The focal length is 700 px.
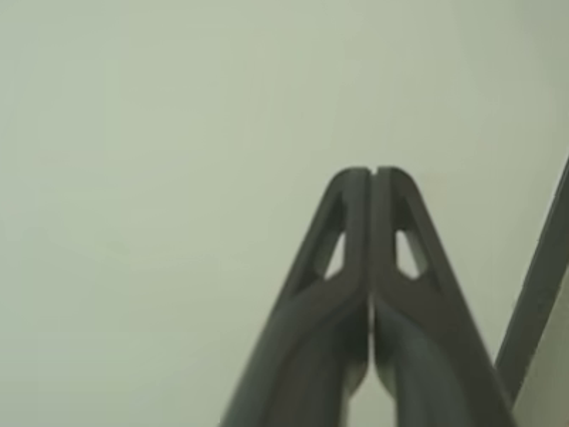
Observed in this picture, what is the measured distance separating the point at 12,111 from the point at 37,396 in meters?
0.34

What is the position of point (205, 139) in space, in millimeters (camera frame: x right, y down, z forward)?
(-71, -69, 666)

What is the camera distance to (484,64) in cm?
64.5

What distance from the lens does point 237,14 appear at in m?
0.60

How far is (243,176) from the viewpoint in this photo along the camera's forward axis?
693mm

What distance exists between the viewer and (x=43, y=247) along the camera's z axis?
28.18 inches

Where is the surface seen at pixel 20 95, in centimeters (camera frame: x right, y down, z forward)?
(-21.9, -10.1, 62.8)

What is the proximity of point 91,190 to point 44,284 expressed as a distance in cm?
11.8

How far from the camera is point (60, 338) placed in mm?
780

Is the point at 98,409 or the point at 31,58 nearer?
the point at 31,58

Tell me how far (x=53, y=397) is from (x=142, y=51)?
41.9cm

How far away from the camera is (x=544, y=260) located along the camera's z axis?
782 mm

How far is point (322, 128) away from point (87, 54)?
214mm

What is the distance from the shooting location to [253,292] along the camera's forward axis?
0.77m

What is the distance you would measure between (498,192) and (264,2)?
322 millimetres

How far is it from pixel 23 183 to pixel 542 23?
50.2 cm

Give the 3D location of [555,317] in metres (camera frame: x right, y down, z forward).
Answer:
(0.331, 0.128, 0.821)

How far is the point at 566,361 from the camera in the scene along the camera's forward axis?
795 mm

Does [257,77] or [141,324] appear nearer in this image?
[257,77]

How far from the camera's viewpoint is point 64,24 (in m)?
0.60
